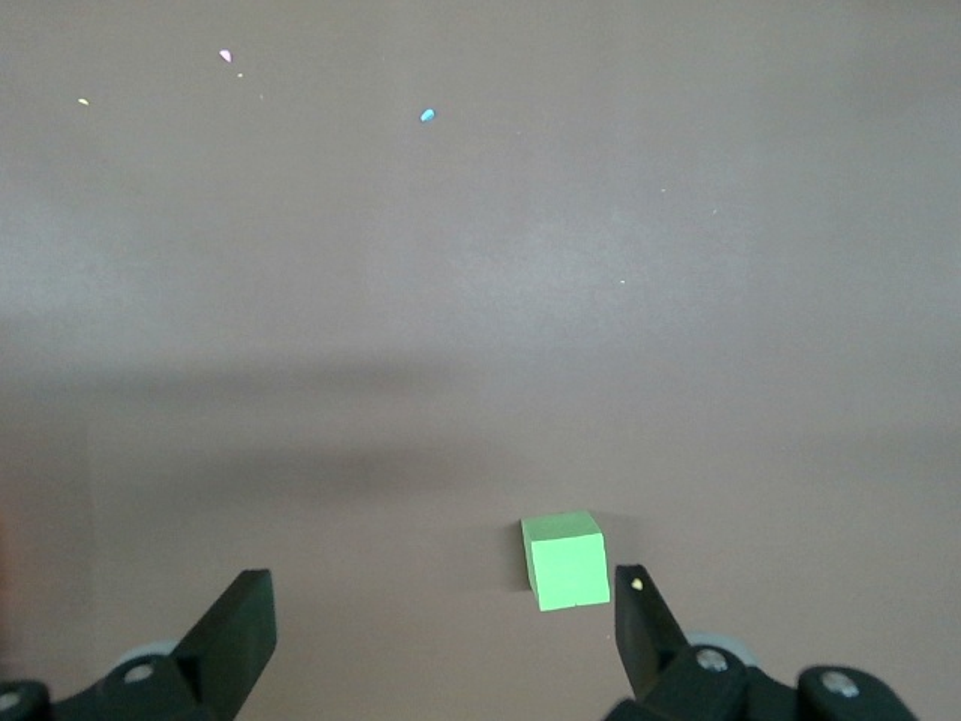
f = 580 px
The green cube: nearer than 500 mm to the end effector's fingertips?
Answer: Yes.
